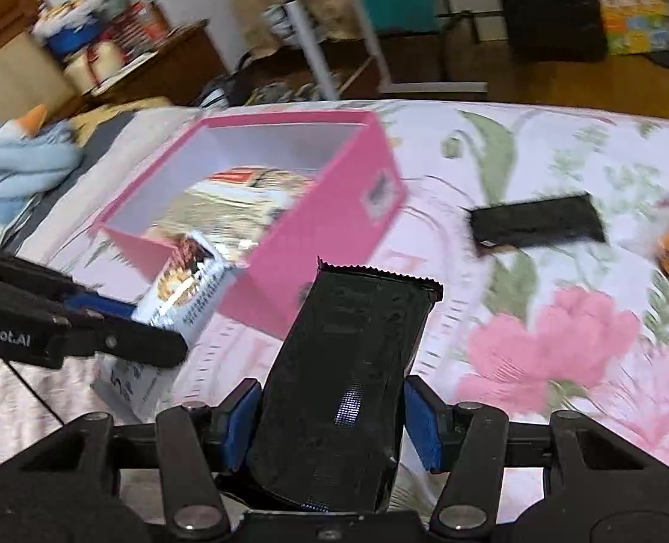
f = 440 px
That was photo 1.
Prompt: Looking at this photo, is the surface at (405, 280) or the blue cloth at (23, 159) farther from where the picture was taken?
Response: blue cloth at (23, 159)

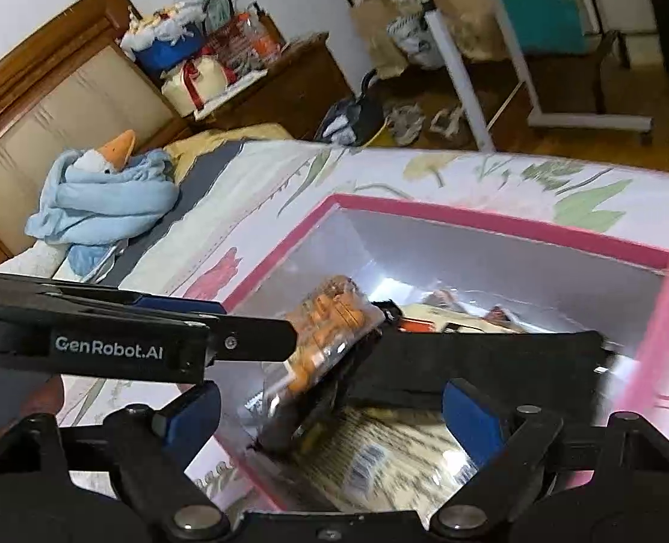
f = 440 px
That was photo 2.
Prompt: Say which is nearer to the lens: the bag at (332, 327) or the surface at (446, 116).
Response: bag at (332, 327)

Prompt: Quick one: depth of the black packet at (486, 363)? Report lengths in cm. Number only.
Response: 19.8

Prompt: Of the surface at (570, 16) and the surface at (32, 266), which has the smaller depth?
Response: surface at (32, 266)

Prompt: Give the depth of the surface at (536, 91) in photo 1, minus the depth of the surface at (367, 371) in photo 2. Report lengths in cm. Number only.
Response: 103.1

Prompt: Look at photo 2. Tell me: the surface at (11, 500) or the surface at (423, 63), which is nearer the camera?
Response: surface at (11, 500)

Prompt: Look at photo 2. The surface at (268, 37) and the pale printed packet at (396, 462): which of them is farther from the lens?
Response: surface at (268, 37)

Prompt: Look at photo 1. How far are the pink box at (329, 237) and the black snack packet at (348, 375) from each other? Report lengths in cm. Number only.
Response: 24.5

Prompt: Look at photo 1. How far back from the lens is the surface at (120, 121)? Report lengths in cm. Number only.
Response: 106.8

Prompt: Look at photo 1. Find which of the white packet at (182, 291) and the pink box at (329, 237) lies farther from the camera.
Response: pink box

